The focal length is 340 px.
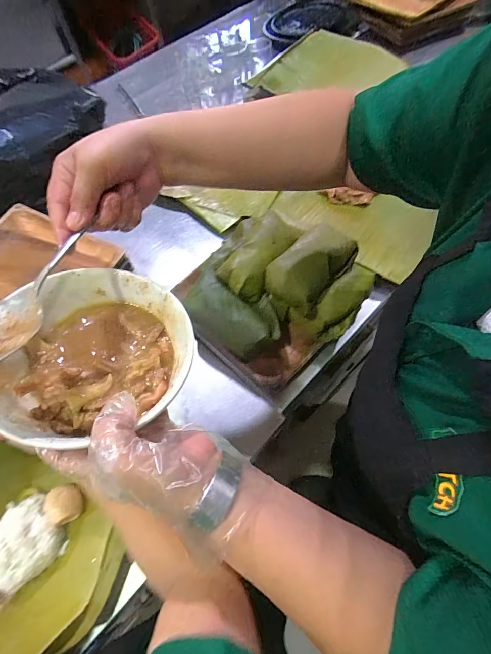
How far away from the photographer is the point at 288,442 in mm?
509

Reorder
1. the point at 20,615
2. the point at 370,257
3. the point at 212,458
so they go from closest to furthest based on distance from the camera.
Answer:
the point at 212,458 → the point at 20,615 → the point at 370,257

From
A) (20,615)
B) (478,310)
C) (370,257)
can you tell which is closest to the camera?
(478,310)

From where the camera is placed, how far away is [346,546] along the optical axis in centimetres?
26.1

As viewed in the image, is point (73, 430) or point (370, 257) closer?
point (73, 430)

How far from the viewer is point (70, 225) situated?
284mm

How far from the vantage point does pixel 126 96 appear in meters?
1.13

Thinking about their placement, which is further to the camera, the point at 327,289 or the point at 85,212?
the point at 327,289

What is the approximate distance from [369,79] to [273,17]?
51.2 centimetres

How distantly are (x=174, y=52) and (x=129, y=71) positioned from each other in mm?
198

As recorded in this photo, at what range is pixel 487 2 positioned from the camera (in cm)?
97.9

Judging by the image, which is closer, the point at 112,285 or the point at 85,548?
the point at 112,285

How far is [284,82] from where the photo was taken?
35.10 inches

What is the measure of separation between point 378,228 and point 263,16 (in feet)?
3.72

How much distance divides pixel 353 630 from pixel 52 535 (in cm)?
38.3

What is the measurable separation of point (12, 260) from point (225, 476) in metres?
0.59

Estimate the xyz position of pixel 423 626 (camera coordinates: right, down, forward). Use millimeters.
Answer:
(111, 187, 210)

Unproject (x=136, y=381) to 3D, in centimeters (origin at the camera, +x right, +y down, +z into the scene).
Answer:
(-9.6, 4.8, 29.4)

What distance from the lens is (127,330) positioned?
1.080 feet

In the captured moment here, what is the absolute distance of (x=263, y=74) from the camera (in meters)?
0.82

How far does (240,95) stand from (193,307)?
88.3cm

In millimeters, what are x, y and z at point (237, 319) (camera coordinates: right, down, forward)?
(-12, -12, 512)

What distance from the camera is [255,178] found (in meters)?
0.37
